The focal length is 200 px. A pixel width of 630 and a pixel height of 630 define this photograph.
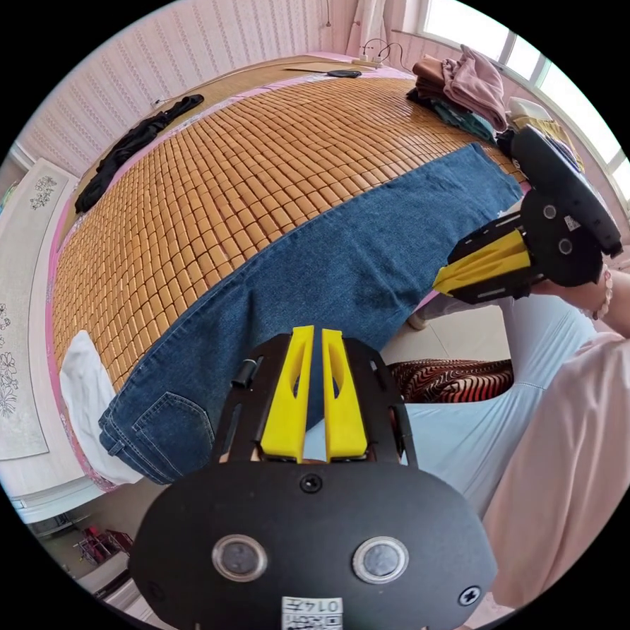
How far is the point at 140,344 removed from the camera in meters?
0.258

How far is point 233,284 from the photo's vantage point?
25.6 cm

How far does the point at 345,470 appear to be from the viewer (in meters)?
0.046

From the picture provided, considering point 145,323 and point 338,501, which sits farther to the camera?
point 145,323

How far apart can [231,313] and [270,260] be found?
0.087m

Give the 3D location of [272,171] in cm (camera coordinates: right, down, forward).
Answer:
(-8.3, -28.5, 33.6)

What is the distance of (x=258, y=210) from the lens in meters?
0.304

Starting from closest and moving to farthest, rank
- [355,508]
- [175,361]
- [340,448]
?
[355,508]
[340,448]
[175,361]

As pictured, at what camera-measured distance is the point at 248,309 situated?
9.87 inches

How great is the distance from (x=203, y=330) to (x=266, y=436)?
0.227 metres

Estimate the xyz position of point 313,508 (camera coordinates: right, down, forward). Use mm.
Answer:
(-1, 50, 37)

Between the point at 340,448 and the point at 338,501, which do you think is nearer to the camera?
the point at 338,501

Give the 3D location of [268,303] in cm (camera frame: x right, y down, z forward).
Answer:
(-5.9, -1.5, 25.3)

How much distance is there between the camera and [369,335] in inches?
10.28

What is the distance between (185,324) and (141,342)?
116 mm

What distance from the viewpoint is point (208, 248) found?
11.55 inches

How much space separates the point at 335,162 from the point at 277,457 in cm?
43.6

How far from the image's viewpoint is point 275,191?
31.3cm

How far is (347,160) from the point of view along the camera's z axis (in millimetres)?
324

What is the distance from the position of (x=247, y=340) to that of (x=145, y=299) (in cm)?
23.5

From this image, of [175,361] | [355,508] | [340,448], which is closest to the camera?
[355,508]

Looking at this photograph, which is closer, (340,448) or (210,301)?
(340,448)
